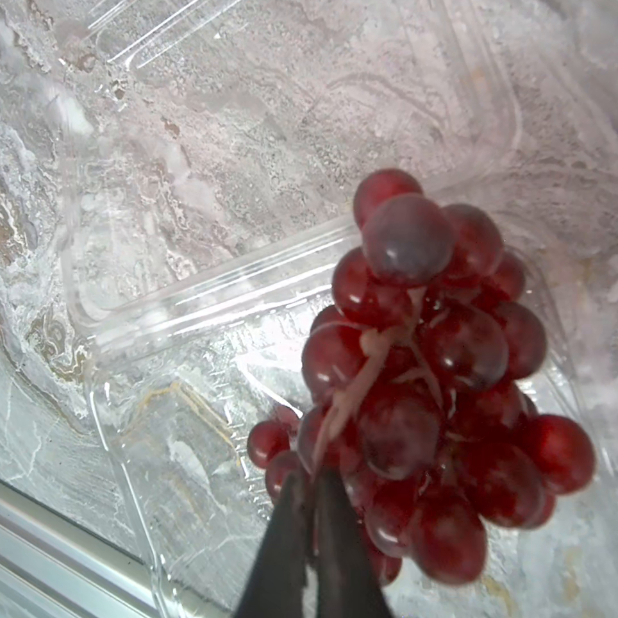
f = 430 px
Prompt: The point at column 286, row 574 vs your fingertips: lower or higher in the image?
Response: lower

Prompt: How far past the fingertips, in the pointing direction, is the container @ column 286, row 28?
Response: 13.5 centimetres

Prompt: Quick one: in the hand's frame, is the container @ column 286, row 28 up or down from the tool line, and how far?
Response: up: 8.4 centimetres

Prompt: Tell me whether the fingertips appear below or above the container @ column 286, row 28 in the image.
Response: below

